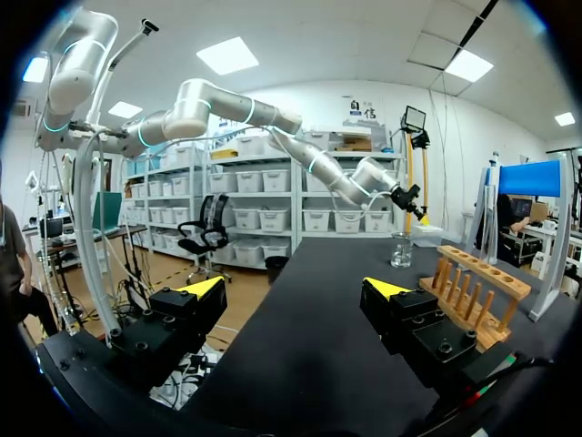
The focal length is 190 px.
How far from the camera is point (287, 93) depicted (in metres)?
2.40

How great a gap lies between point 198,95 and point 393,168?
231.2cm

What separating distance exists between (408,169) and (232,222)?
6.767 feet

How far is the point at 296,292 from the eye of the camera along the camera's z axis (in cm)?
34.7

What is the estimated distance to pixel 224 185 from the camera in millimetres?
2110

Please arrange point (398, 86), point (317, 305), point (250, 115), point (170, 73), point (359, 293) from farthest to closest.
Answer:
point (398, 86)
point (170, 73)
point (250, 115)
point (359, 293)
point (317, 305)

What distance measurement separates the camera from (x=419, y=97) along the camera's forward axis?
201.1 cm

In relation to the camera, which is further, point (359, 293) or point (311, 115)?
point (311, 115)

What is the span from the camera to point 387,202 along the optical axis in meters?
2.19

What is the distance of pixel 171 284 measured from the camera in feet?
5.56

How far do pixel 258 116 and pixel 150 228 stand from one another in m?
3.19

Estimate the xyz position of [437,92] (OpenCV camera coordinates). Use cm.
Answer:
(224.2, -188.3, 191.7)

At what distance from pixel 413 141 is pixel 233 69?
2.44 meters

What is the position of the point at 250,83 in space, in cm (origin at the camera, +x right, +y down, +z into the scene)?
(-66.1, -193.5, 234.8)

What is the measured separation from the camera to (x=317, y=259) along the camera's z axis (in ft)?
1.77

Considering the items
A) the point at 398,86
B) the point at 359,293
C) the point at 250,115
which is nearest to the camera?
the point at 359,293

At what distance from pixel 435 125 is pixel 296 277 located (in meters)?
2.93

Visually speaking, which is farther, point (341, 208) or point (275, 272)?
point (341, 208)

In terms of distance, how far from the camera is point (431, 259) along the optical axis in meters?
0.45

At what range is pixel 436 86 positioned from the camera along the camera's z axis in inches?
70.13

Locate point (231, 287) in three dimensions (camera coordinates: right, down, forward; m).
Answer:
(-0.664, 0.780, 1.834)

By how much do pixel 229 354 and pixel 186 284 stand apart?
2008 mm

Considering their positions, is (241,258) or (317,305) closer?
(317,305)
